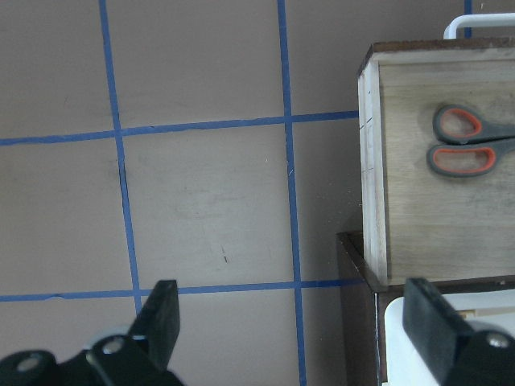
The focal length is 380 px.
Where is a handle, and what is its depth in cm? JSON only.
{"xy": [467, 160], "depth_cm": 39.8}
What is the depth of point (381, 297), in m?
0.317
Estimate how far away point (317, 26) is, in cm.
49.4
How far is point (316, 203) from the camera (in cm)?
52.4
